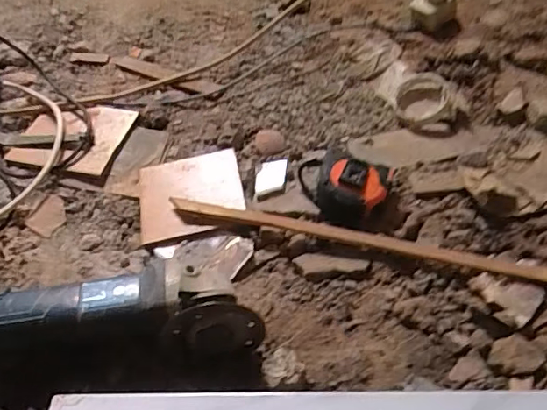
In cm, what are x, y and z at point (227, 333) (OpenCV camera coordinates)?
(-4.4, 12.4, 50.1)

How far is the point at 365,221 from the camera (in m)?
0.648

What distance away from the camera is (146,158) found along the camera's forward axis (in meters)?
0.718

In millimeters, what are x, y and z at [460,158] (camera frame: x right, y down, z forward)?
(252, -63, 700)

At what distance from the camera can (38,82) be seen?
85.7cm

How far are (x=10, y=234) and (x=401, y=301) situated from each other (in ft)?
1.564

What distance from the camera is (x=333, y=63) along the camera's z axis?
0.847 m

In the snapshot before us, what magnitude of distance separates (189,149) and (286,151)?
13.5 cm

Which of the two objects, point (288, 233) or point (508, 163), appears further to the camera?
point (508, 163)

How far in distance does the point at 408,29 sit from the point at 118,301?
0.715 metres

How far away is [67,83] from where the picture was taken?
86.3 cm

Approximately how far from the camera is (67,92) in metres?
0.849

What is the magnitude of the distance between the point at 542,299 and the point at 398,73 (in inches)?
16.33

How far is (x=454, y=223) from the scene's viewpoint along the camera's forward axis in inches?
25.17

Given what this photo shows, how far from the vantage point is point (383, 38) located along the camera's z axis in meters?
0.872

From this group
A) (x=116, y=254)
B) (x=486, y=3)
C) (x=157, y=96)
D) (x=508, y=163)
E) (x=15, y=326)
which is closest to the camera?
(x=15, y=326)

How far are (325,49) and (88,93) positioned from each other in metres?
0.395

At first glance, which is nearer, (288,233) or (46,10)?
(288,233)

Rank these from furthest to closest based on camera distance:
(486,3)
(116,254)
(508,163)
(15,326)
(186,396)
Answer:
(486,3)
(508,163)
(116,254)
(15,326)
(186,396)

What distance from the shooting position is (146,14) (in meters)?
0.976

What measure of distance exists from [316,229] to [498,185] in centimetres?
23.1

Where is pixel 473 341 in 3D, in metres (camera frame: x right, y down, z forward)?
(0.207, 0.141, 0.538)

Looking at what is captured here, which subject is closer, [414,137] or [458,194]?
[458,194]
